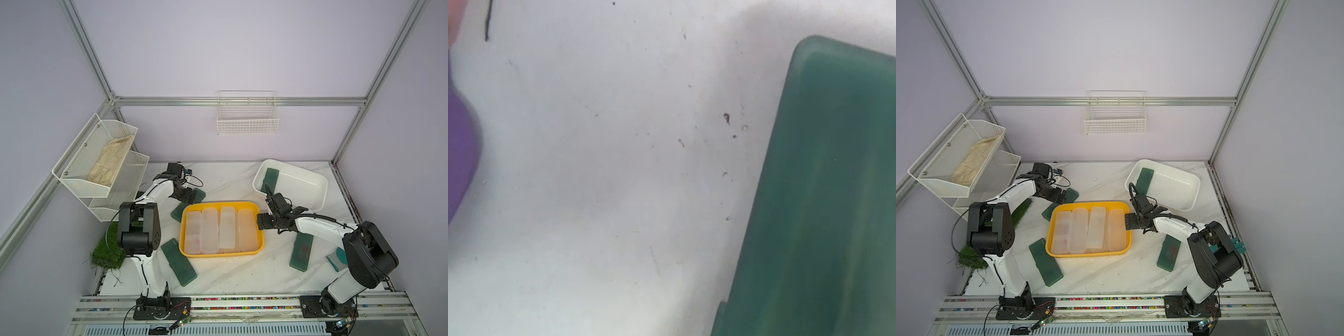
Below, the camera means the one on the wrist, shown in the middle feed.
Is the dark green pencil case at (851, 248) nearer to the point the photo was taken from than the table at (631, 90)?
yes
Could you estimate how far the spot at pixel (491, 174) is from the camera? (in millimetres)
176mm
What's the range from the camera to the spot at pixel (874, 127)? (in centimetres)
11.2cm
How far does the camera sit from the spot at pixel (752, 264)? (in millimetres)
123mm
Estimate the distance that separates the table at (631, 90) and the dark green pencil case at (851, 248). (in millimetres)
95mm
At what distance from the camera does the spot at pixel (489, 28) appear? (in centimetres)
17.5cm
